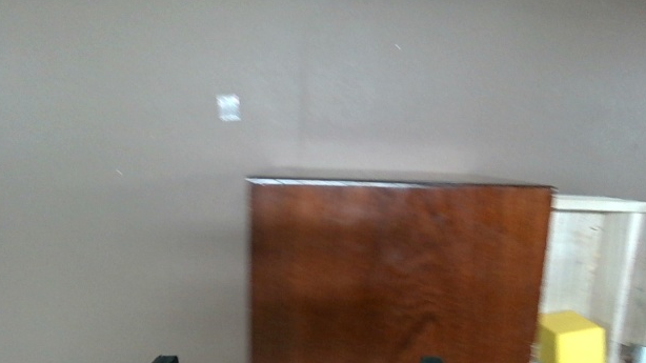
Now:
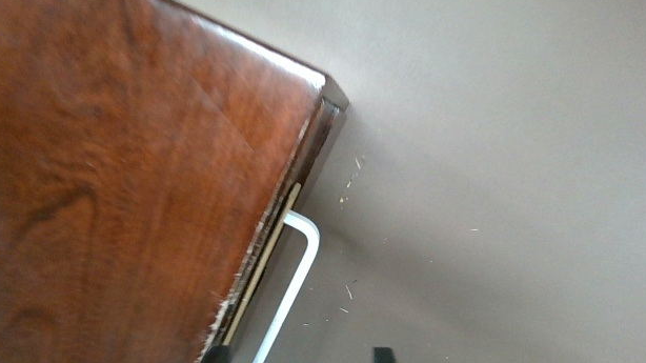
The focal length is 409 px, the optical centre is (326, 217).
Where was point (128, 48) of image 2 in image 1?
[434, 221]
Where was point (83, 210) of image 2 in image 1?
[430, 330]
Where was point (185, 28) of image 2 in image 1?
[466, 196]
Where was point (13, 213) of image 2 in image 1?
[383, 352]
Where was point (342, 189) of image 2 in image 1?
hidden
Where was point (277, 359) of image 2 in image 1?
out of view
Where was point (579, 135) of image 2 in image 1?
[629, 127]
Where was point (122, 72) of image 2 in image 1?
[434, 236]
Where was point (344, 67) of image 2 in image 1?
[454, 151]
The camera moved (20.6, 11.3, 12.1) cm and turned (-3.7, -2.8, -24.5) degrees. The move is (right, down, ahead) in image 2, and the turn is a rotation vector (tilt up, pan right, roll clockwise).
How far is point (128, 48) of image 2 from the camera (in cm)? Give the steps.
Same point in image 1: (434, 221)
Lens distortion: small
Without the rotation = (434, 221) rotated by (3.7, 2.8, 24.5) degrees = (449, 244)
Parallax in x = 449 - 128 = 321 px
Pixels from centre = 449 - 326 = 123 px
Depth = (focal length · move right - pixels from centre · move ahead) / parallax = (409 · 20.6 - 123 · 12.1) / 321 = (8425.4 - 1488.3) / 321 = 6937.1 / 321 = 21.6 cm
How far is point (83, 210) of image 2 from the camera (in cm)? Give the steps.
Same point in image 1: (430, 330)
Lens distortion: small
Without the rotation = (430, 330) rotated by (3.7, 2.8, 24.5) degrees = (398, 340)
Parallax in x = 398 - 83 = 315 px
Pixels from centre = 398 - 326 = 72 px
Depth = (focal length · move right - pixels from centre · move ahead) / parallax = (409 · 20.6 - 72 · 12.1) / 315 = (8425.4 - 871.2) / 315 = 7554.2 / 315 = 24.0 cm
